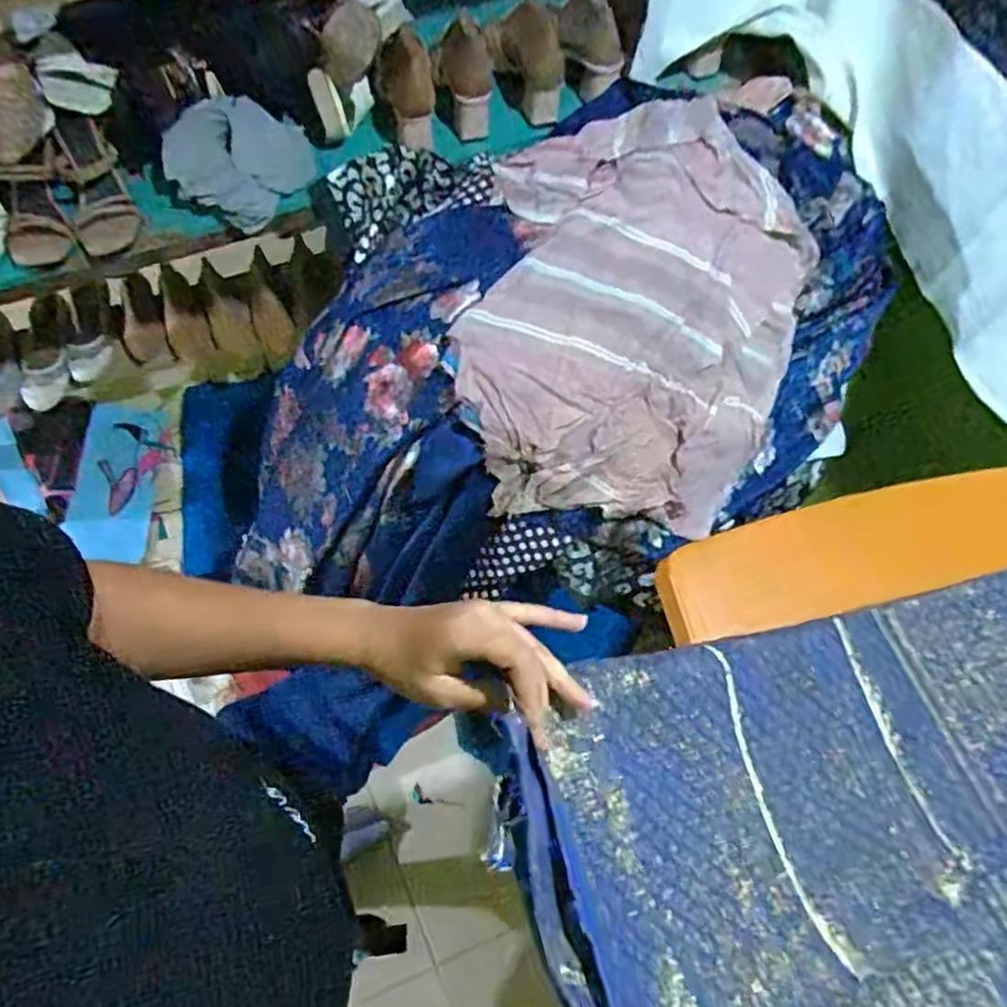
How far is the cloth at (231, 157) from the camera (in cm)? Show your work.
Edge pixels: (178, 117), (306, 190)
True span ~ 21.1 cm
Span in pixels = sqrt((306 - 178)**2 + (190 - 117)**2) = 147 px
Focal length ~ 690 px
Distance = focal length * true span / span in pixels = 690 * 21.1 / 147 = 99.0 cm
